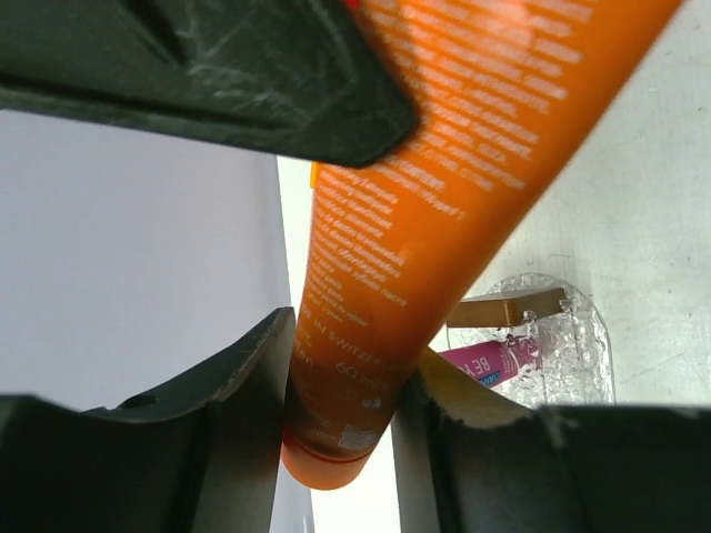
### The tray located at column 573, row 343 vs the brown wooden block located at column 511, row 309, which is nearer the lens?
The brown wooden block.

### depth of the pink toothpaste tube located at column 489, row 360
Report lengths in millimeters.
296 mm.

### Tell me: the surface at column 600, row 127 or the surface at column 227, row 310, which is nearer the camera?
The surface at column 600, row 127.

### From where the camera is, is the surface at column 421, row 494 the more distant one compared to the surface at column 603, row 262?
No.

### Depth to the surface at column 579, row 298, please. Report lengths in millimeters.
328 mm.

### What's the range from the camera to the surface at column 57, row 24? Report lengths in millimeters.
60 mm.

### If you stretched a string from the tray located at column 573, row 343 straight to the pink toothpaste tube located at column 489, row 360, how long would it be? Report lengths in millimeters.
85 mm.

